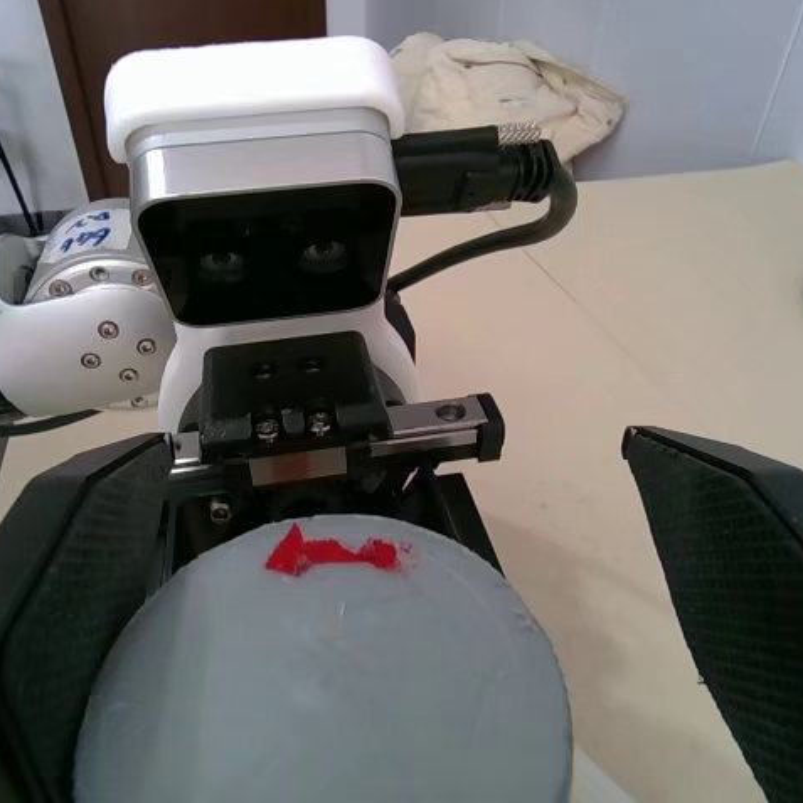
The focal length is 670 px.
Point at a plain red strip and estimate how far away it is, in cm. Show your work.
Pixel: (298, 554)
Edge pixels: (276, 546), (395, 568)
Size in the image = √((395 − 276)² + (568 − 546)²) = 121 px
True size ≈ 1.4 cm
Depth = focal length × true size / size in the image = 670 × 1.4 / 121 = 7.8 cm
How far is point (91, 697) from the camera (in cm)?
6.9
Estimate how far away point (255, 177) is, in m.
0.099
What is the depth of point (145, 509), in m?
0.090
